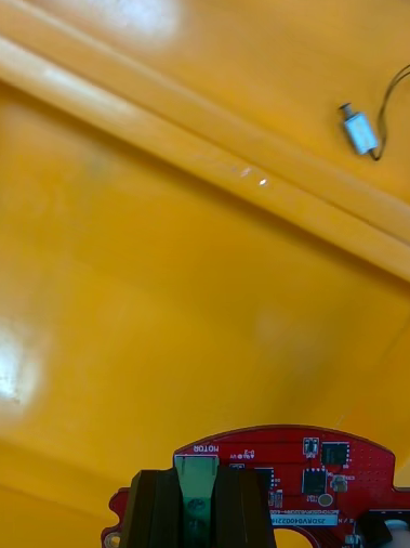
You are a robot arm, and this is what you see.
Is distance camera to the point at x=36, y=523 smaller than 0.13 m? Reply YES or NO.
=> NO
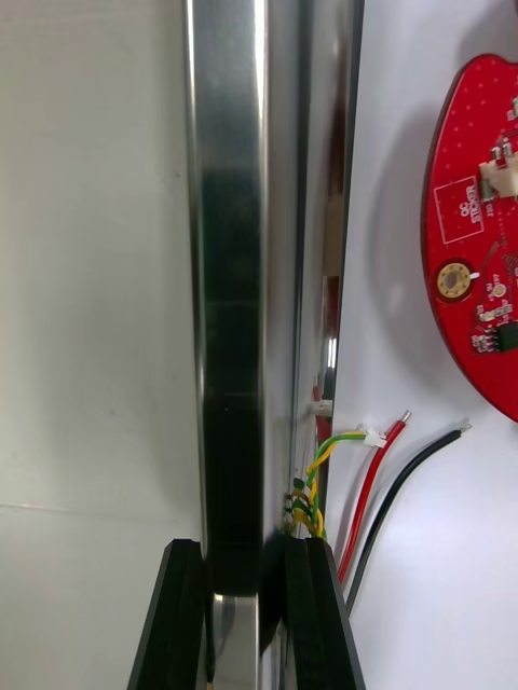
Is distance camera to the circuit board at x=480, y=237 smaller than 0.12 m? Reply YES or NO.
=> YES
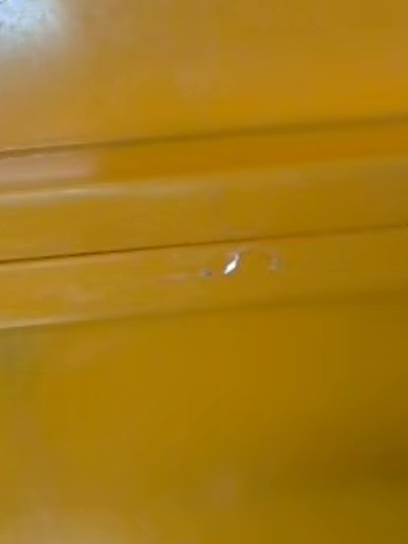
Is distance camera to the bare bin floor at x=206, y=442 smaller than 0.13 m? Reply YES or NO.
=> NO
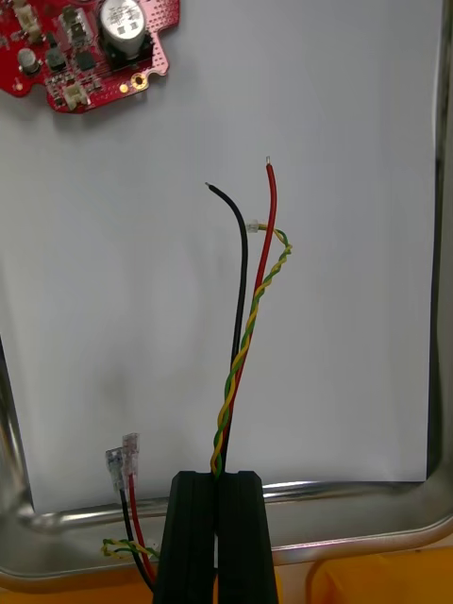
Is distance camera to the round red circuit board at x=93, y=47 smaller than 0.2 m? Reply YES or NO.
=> YES
